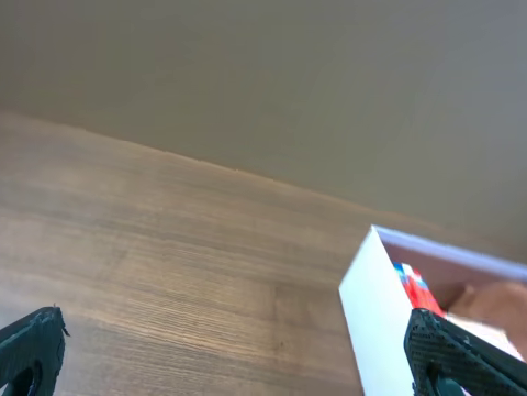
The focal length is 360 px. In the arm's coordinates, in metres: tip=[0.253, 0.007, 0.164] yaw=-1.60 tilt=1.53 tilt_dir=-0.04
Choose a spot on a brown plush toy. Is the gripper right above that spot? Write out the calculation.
Brown plush toy: at (505, 306)
Spot straight below the gripper: below the picture
Error right in the picture ≈ 0.294 m
Error up in the picture ≈ 0.183 m
Picture right, in the arm's axes = (cos(yaw), sin(yaw)) = (cos(-1.60), sin(-1.60)) = (-0.029, -1.000)
Picture up, in the arm's axes = (-sin(yaw), cos(yaw)) = (1.000, -0.029)
Move = error right × picture right + error up × picture up = 0.294 × (-0.029, -1.000) + 0.183 × (1.000, -0.029) = (0.174, -0.299) m
Goal = tip + move = (0.253, 0.007) + (0.174, -0.299) = (0.427, -0.292) m
Distance to move = √(0.174² + (-0.299)²) = 0.346 m
Lined up (within 0.02 m)? 0.346 ≥ 0.02, so no
